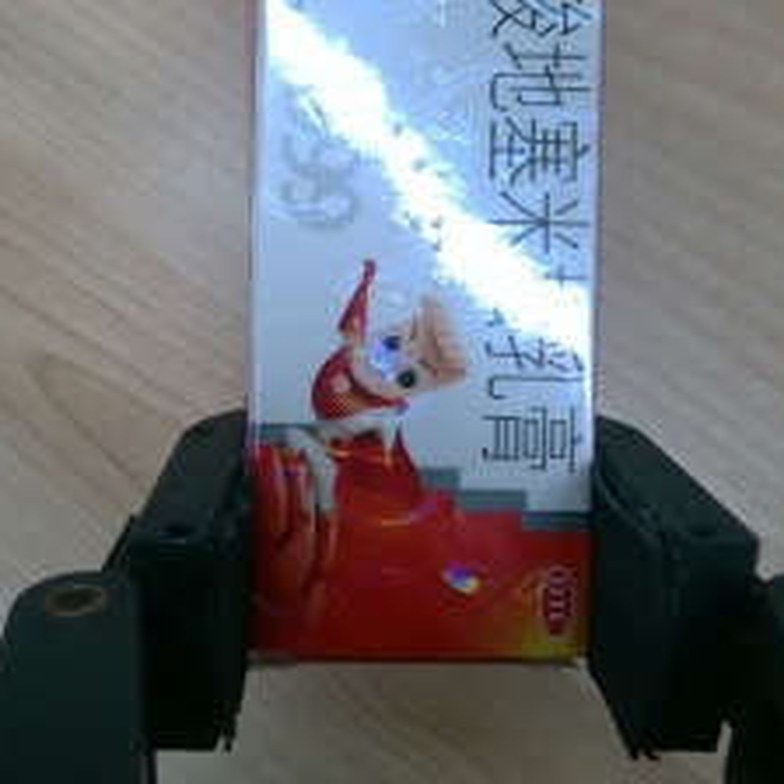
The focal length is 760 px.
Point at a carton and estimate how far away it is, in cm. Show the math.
Location: (425, 197)
Edge pixels: (255, 327), (594, 333)
Size in the image = sqrt((594 - 255)**2 + (333 - 327)**2) = 339 px
True size ~ 3.9 cm
Distance from the camera = focal length * true size / size in the image = 760 * 3.9 / 339 = 8.7 cm
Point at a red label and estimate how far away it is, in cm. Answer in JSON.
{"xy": [558, 582], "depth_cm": 8.8}
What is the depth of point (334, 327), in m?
0.089
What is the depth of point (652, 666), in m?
0.075
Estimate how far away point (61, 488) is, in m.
0.138
